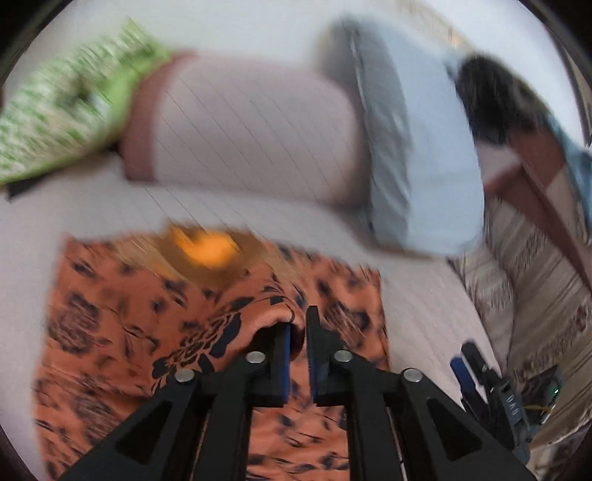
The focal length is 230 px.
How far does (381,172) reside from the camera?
34.8 centimetres

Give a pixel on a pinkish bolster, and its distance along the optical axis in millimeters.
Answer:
(252,137), 341 millimeters

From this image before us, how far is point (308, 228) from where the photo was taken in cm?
40.3

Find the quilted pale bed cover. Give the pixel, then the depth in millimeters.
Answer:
[111,207], 287 millimeters

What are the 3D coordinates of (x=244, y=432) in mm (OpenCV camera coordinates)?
(-15, 51, 49)

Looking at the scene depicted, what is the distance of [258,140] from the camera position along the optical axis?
0.346 meters

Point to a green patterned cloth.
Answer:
[63,107]

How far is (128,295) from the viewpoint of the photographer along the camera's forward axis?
0.675ft

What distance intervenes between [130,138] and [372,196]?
45.6 cm

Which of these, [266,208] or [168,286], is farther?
[266,208]

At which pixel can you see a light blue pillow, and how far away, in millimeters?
(418,155), 302 millimeters

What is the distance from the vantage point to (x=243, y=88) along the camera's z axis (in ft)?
1.016

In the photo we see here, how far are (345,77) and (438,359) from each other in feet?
2.292

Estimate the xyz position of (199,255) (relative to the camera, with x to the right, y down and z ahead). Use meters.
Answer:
(-0.125, 0.001, 0.282)

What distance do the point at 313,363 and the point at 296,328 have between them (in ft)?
0.092

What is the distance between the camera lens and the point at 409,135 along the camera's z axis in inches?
11.58

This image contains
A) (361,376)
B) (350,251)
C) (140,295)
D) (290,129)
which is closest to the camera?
(361,376)

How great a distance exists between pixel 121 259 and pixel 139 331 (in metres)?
0.101

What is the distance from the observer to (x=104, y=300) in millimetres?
187

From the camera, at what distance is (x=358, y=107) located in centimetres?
37.6

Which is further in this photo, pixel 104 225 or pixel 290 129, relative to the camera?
pixel 290 129
